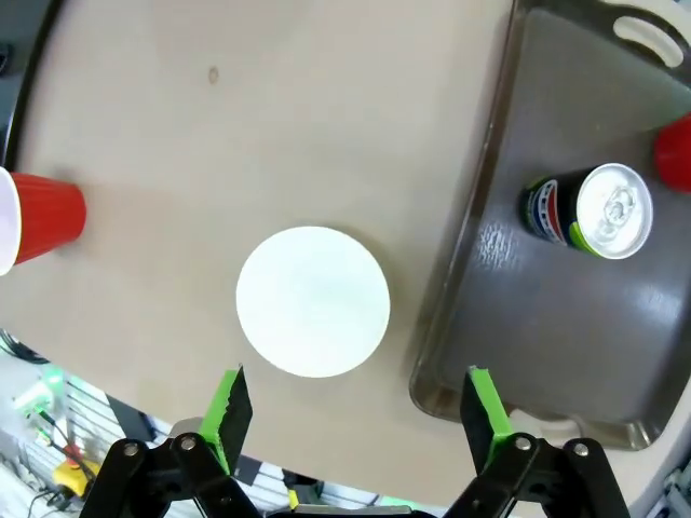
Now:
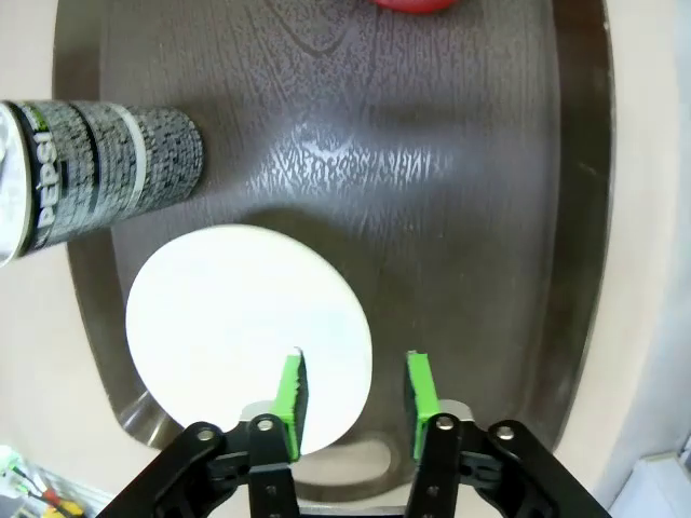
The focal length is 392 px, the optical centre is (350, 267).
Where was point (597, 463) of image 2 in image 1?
[658, 462]
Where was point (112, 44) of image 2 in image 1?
[524, 110]
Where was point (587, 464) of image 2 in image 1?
[654, 462]
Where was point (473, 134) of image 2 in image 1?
[675, 257]
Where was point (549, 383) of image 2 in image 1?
[663, 395]
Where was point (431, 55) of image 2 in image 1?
[673, 213]
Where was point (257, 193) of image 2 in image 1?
hidden
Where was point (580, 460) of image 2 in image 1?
[652, 457]
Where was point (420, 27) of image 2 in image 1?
[673, 197]
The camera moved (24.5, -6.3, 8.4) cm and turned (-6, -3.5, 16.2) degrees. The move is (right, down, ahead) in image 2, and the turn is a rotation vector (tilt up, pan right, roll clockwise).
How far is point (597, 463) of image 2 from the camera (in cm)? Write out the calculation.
Match in image 1: (658, 462)
Lens distortion: too large to triangulate
Depth ≈ 22.9 cm
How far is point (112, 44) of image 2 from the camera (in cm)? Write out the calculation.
Match in image 1: (524, 110)
Lens distortion: too large to triangulate
Depth ≈ 16.8 cm
